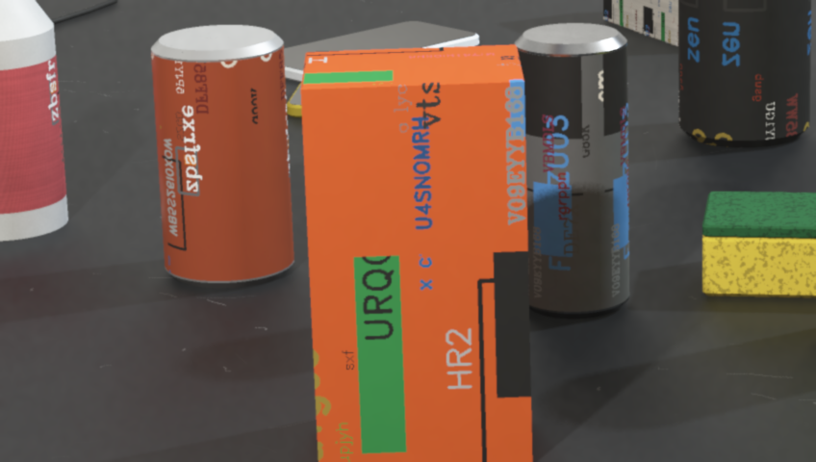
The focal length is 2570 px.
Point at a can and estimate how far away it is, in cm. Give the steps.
Position in the image: (223, 155)
Edges: (215, 25), (230, 287)
Size in the image = sqrt((230 - 215)^2 + (287 - 25)^2) = 262 px
True size: about 13.3 cm
Depth = focal length * true size / size in the image = 2570 * 13.3 / 262 = 130.5 cm
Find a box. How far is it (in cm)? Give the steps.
Position in the image: (419, 253)
Edges: (309, 257), (528, 253)
Size in the image = sqrt((528 - 309)^2 + (257 - 253)^2) = 219 px
True size: about 8.7 cm
Depth = focal length * true size / size in the image = 2570 * 8.7 / 219 = 102.1 cm
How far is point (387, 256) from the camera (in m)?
1.02
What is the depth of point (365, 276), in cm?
102.5
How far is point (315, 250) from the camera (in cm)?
102.2
